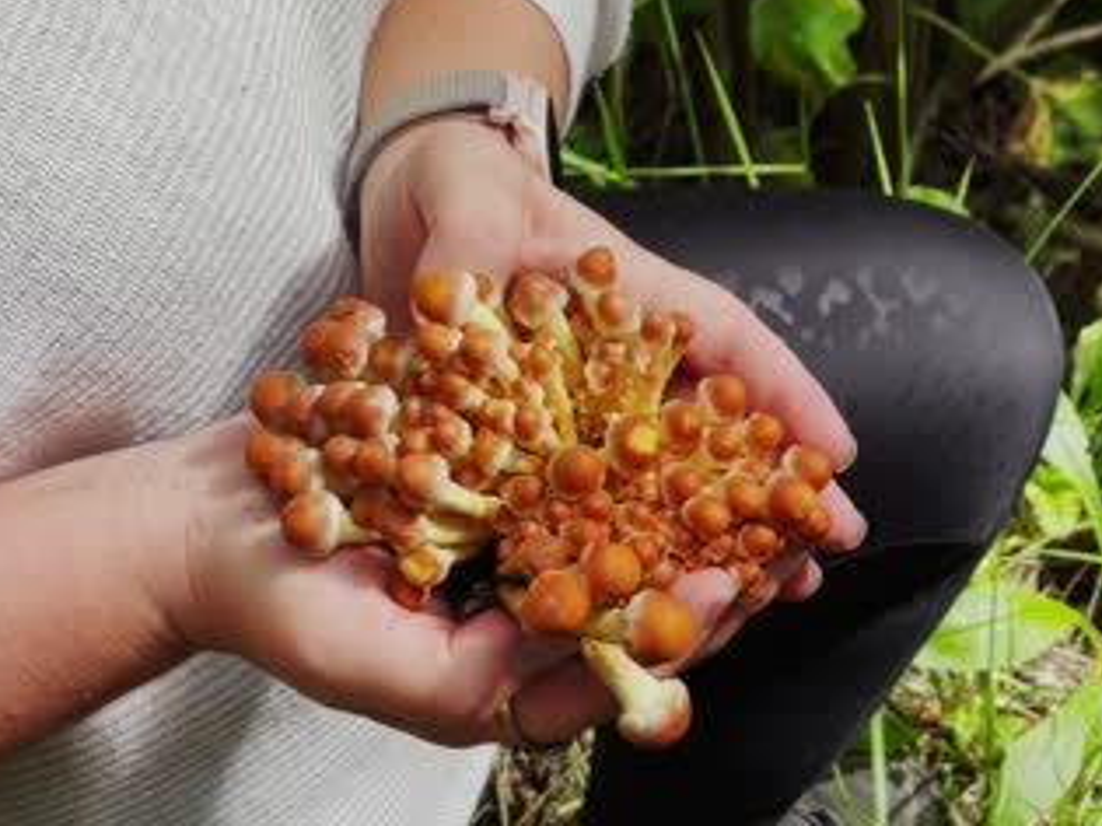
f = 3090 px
Between the cluster of mushroom near column 537, row 467 and the wristwatch near column 463, row 99, the distance is 196 millimetres.
distance from point column 61, row 299 to point column 232, row 159 is roughly 69 millimetres
Out of the cluster of mushroom near column 537, row 467 and the wristwatch near column 463, row 99, the one further from the camera is the wristwatch.
